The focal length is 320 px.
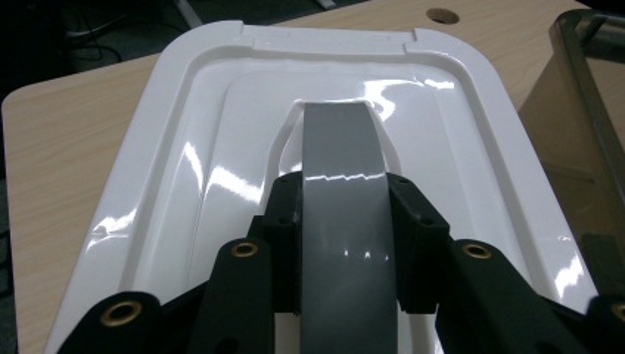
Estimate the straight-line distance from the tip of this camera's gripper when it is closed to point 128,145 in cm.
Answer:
8.1

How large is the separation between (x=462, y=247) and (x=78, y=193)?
29.1 centimetres

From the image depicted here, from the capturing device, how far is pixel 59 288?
213mm

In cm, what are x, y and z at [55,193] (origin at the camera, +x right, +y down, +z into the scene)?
(-20.7, 1.4, 25.6)

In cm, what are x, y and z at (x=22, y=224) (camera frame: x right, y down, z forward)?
(-21.8, 3.7, 23.9)

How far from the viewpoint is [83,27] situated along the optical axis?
1.666 m

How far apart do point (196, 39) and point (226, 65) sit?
2.1cm

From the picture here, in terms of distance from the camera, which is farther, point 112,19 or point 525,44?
point 112,19

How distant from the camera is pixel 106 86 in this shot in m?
0.338

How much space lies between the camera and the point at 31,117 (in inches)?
11.97

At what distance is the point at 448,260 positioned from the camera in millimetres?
69

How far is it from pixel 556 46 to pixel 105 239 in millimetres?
276

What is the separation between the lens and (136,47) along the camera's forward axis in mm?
1594

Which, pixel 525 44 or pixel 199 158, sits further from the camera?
pixel 525 44

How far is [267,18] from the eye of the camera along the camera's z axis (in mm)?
1780

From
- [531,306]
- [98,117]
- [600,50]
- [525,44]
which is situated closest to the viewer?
[531,306]

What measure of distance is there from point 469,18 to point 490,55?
3.87 inches

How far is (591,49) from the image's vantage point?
0.772 feet

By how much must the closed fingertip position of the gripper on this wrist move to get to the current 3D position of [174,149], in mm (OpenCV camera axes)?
(-66, -17, 17)

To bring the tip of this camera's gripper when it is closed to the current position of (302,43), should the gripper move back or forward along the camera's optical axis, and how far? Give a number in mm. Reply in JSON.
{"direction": "forward", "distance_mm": 55}

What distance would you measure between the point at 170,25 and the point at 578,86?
77.00 inches

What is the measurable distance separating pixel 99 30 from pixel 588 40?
6.742 feet

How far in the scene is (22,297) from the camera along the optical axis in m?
0.209

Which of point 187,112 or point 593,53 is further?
point 593,53

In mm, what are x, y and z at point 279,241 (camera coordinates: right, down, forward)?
(-7, 15, 74)

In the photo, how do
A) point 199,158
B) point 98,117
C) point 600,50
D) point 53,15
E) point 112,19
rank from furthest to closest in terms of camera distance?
point 112,19, point 53,15, point 98,117, point 600,50, point 199,158

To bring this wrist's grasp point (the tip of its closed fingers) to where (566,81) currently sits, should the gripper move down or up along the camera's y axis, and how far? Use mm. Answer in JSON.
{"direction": "up", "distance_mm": 63}
